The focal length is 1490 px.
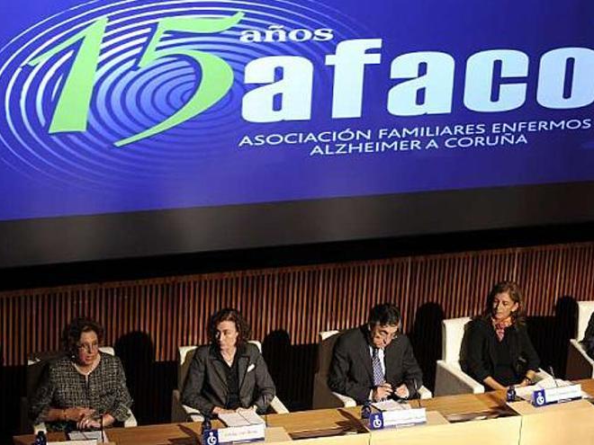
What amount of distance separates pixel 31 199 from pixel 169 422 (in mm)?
1597

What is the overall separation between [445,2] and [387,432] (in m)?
2.33

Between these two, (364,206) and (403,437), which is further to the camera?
(364,206)

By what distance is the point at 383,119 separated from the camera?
7257 mm

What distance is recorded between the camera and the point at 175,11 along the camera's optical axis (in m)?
6.70

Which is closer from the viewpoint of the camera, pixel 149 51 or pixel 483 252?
pixel 149 51

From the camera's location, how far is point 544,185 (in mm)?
7774

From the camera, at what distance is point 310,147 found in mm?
7179

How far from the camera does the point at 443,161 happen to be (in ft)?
24.6

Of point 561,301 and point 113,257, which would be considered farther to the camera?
point 561,301

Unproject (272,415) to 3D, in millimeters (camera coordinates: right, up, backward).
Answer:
(-101, -790, -6084)

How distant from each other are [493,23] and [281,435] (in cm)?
260

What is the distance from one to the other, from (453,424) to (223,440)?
98 cm

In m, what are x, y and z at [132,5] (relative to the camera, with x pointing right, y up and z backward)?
(-0.73, 0.96, -6.61)

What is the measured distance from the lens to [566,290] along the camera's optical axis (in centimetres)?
832

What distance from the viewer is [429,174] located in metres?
7.48

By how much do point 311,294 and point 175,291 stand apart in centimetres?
75

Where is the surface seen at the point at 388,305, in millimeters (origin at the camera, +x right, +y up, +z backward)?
(417, -378, -6800)

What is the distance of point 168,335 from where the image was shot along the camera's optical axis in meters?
7.41

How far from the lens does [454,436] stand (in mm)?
6040

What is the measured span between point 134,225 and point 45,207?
1.45ft
